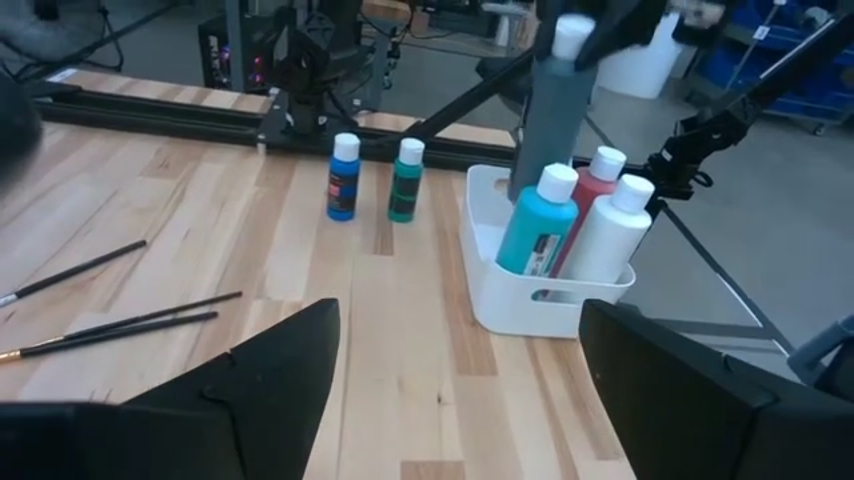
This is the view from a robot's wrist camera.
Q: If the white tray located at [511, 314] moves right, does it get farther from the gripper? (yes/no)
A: Yes
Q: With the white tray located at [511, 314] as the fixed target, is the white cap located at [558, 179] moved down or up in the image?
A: Down
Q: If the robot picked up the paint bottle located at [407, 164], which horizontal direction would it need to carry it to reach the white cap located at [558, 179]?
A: Right
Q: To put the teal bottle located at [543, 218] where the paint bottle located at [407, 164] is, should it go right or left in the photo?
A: Left
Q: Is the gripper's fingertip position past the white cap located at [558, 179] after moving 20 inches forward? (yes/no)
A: Yes
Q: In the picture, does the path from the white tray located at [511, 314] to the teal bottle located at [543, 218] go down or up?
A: Up
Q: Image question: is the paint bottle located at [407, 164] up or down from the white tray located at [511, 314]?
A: Up
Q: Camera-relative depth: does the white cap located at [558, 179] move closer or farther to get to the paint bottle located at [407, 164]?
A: Farther
